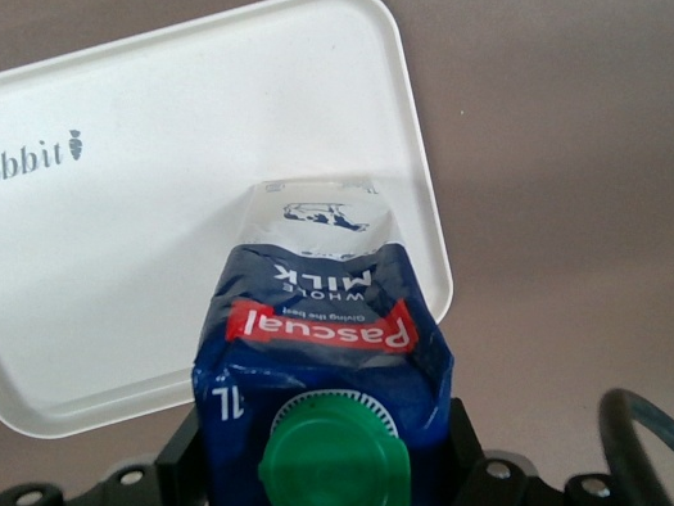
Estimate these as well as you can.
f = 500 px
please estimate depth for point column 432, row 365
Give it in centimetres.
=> Point column 432, row 365 appears at a camera distance of 13 centimetres.
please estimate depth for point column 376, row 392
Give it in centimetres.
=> Point column 376, row 392 appears at a camera distance of 12 centimetres.
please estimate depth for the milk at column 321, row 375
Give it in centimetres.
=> The milk at column 321, row 375 appears at a camera distance of 12 centimetres.
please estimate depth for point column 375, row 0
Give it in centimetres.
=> Point column 375, row 0 appears at a camera distance of 27 centimetres.
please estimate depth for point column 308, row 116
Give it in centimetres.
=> Point column 308, row 116 appears at a camera distance of 29 centimetres.
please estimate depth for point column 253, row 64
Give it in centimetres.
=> Point column 253, row 64 appears at a camera distance of 28 centimetres.
